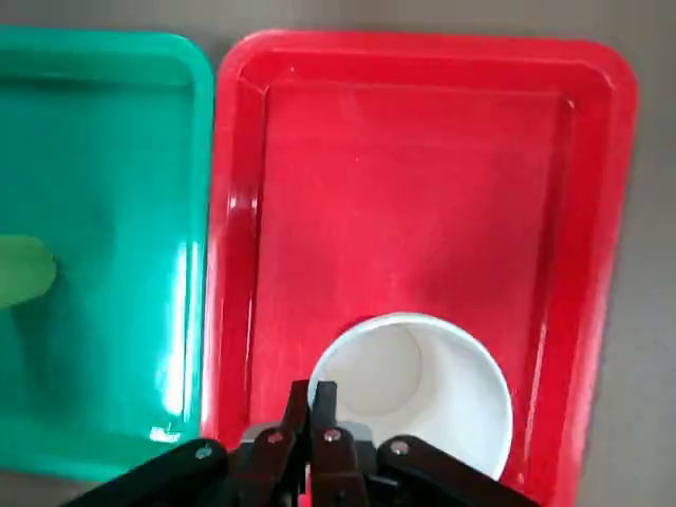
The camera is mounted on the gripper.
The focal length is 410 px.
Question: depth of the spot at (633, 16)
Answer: 26.3 centimetres

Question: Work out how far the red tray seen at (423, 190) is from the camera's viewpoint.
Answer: 28.8 centimetres

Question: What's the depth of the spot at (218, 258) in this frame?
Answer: 28.0 centimetres

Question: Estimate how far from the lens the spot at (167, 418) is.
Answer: 32.9 centimetres

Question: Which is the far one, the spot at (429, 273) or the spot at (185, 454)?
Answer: The spot at (429, 273)

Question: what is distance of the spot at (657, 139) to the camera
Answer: 26.8 centimetres

